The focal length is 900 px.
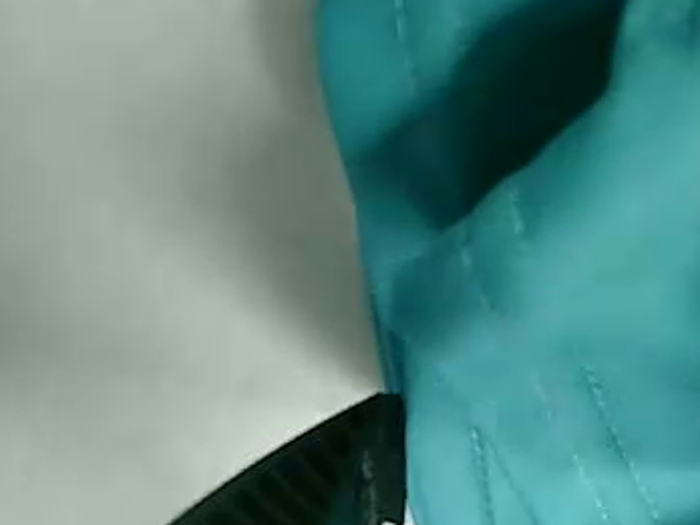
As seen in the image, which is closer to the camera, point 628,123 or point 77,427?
point 628,123

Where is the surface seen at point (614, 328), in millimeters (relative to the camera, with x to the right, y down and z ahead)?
(33, 8, 112)

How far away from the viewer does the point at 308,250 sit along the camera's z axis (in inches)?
4.68

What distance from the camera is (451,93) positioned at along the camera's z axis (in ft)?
0.340

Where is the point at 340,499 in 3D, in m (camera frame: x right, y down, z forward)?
(-0.001, 0.028, 0.107)

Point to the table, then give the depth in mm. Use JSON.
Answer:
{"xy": [29, 117], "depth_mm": 117}

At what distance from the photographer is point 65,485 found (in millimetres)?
141

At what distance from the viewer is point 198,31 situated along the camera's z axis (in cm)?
11.0

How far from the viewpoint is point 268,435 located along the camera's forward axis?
0.433 feet

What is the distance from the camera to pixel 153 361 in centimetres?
13.0

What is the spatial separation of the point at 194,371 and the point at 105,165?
0.031 m

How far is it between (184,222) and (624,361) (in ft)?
0.196

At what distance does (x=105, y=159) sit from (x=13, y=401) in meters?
0.041

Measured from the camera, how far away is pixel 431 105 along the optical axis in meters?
0.105

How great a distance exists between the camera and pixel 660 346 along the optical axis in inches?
4.47

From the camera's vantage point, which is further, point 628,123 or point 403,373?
point 403,373
